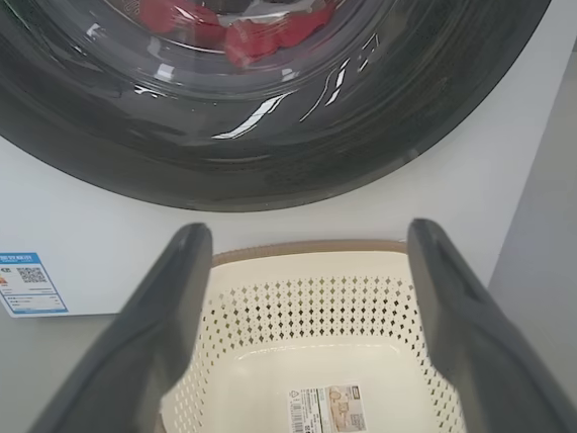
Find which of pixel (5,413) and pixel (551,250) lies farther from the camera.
pixel (551,250)

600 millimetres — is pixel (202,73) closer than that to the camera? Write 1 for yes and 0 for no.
1

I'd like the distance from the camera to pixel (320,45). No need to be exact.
408 millimetres

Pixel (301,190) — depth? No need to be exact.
422 millimetres

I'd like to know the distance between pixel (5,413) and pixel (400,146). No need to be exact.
508 millimetres

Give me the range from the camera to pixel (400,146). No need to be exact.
387 millimetres

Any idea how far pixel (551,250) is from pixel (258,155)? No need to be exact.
495 millimetres

